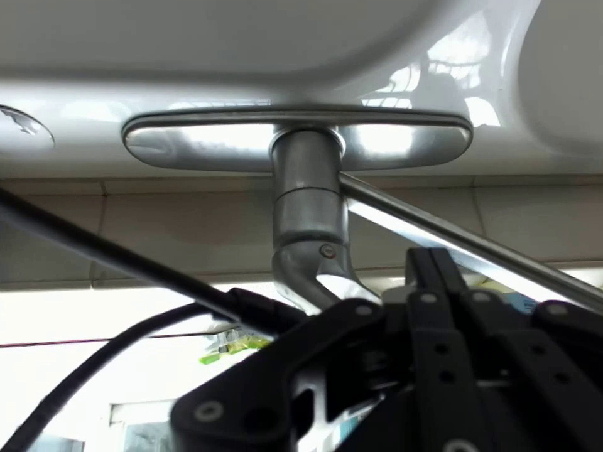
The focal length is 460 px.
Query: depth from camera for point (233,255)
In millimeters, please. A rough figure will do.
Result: 348mm
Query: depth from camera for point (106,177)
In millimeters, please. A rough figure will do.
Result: 354mm
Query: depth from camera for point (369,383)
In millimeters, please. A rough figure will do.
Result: 122mm
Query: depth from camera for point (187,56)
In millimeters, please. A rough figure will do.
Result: 269mm
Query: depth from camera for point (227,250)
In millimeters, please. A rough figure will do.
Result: 349mm
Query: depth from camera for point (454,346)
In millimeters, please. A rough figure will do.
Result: 96mm
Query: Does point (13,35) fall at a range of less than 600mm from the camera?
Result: yep
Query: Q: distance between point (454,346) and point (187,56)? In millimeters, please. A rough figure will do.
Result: 234mm
